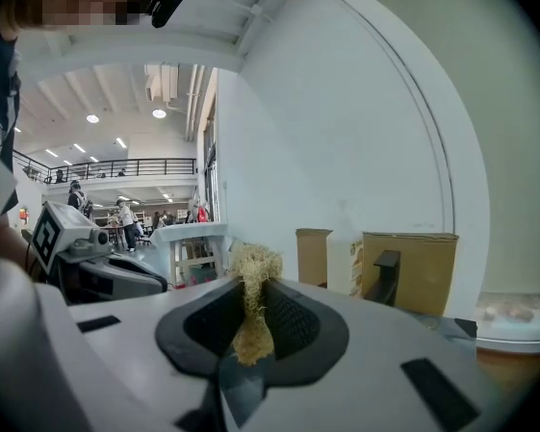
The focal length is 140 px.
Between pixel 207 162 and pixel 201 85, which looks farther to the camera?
pixel 207 162

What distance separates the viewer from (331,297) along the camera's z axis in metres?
0.071

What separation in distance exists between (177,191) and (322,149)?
6419mm

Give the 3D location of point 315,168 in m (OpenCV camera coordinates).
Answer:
(0.203, -0.208, 0.618)

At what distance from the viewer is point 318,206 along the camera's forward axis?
0.625m

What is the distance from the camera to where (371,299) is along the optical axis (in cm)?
23.5

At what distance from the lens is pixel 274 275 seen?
107 millimetres

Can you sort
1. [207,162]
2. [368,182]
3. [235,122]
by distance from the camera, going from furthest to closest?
[207,162] > [235,122] > [368,182]

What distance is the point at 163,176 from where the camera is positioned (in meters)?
4.819

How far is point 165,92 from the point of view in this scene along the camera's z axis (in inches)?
121.05

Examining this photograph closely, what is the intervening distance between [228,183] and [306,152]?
1292mm

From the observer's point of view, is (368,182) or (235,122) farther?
(235,122)

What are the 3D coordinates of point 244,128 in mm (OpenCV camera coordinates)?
(-224, -816, 1206)

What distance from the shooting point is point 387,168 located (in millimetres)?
372

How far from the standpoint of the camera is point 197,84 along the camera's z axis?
2885 millimetres

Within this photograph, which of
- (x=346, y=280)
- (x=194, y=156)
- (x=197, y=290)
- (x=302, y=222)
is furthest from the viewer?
(x=194, y=156)

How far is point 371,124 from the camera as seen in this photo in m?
0.384

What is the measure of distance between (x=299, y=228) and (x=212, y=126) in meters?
4.947

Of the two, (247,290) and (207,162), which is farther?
(207,162)

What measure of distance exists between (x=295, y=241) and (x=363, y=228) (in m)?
0.365

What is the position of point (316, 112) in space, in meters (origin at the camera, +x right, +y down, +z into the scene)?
(0.218, -0.467, 0.560)

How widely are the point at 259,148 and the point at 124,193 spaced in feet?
21.649

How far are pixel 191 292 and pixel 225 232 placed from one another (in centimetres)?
125.2
